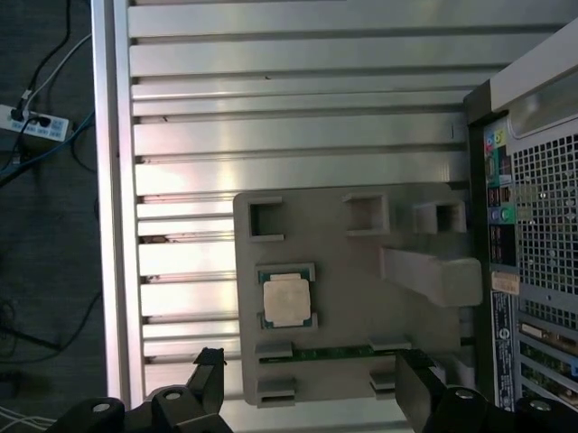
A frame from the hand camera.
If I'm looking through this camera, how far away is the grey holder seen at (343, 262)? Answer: 35.0 cm
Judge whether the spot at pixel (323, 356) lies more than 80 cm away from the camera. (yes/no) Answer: no
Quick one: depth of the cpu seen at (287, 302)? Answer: 33.3 cm
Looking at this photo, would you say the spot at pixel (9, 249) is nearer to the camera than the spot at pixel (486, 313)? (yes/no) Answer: no
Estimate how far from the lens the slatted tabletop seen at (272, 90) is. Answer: 35.7 cm
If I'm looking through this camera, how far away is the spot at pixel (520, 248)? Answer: 29.9 cm
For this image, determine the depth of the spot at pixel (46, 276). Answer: 114.8 cm
